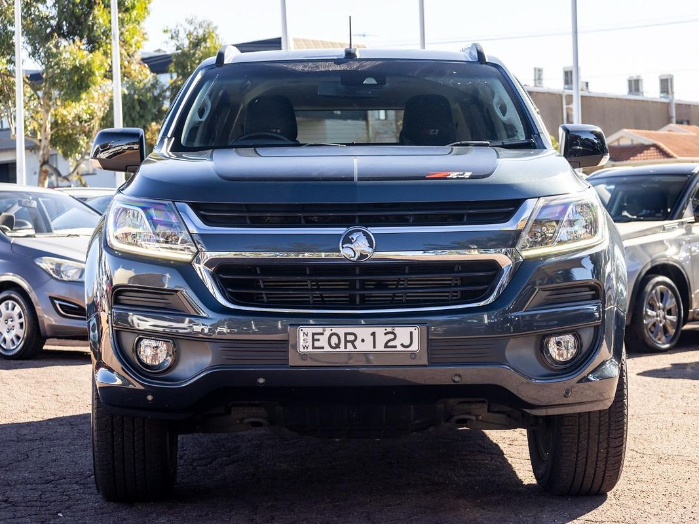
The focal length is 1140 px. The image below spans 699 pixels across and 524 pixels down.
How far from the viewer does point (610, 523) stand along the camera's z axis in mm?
4178

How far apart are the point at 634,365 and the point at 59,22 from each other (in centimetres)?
2790

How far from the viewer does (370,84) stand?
18.1ft

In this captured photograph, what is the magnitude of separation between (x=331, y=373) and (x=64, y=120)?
32.0 m

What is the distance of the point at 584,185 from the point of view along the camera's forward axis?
4.25 m

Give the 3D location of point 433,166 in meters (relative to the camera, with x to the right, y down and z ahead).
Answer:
(0.30, -0.35, 4.13)

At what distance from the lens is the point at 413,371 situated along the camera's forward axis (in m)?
3.85

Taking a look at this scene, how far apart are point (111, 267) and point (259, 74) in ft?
5.92

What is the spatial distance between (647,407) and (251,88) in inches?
126

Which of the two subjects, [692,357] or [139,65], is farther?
[139,65]

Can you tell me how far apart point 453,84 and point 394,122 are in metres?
0.36

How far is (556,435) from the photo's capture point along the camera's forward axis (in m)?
4.34

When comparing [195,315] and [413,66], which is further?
[413,66]

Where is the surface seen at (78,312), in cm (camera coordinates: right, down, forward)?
(-230, 43, 968)

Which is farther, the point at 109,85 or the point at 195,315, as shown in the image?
the point at 109,85

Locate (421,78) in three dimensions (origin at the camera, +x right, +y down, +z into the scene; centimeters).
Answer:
(35, -89, 552)

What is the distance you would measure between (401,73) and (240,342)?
215cm

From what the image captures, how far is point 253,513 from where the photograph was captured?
14.3ft

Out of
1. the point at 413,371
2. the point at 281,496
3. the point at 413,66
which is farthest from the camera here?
the point at 413,66

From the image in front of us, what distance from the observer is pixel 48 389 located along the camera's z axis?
7.86 metres

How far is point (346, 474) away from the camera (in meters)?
5.11

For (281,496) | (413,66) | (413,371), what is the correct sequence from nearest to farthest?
(413,371) < (281,496) < (413,66)

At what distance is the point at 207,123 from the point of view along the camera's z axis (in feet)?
17.3
